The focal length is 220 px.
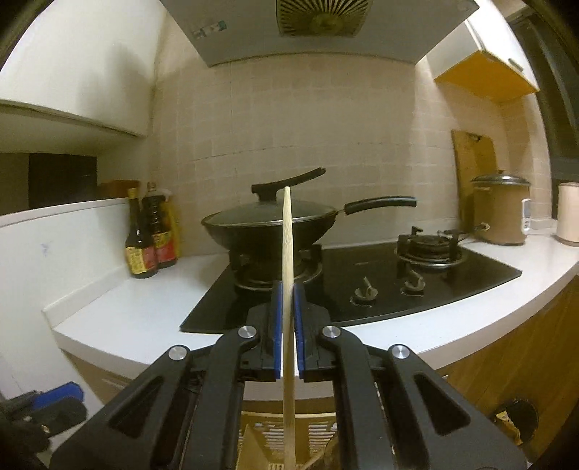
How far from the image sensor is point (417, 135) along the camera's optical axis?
71.5 centimetres

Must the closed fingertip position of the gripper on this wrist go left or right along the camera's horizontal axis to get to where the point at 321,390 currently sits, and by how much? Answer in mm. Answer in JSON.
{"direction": "right", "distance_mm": 38}

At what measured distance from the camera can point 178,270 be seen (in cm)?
63.3

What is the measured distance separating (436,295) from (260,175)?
64.9 centimetres

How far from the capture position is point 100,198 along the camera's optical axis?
1.773ft

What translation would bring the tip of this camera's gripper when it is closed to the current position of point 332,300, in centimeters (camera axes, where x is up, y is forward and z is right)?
(-7.8, 24.6, 7.6)

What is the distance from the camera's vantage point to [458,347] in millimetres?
211

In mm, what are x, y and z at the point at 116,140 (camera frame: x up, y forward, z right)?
(374, 621, -678)

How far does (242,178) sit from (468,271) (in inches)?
29.28

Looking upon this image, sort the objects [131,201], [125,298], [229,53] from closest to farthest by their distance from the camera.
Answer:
[125,298]
[131,201]
[229,53]

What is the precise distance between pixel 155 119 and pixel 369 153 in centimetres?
86.6

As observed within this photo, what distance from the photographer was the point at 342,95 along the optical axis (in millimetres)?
696

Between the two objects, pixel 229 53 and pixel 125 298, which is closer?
pixel 125 298

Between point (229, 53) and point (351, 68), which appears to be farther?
point (351, 68)

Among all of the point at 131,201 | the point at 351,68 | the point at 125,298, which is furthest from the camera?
the point at 351,68

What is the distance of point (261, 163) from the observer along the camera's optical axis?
0.75 meters

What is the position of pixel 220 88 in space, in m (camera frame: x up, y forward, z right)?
(0.565, 0.692, -0.261)

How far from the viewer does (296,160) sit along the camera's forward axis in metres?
0.75

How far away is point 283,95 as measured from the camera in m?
0.70

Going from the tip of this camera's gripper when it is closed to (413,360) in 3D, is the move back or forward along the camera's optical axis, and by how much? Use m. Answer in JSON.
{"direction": "back", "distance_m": 0.071}

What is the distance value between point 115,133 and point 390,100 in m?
1.05

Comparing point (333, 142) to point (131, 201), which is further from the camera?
point (333, 142)

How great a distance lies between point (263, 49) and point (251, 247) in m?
0.75

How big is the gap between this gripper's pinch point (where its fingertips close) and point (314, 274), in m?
0.37

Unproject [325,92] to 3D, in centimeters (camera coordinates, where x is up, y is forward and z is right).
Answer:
(53.2, 69.5, 13.7)

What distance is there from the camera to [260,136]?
73.2cm

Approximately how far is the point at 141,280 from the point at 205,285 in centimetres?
24.3
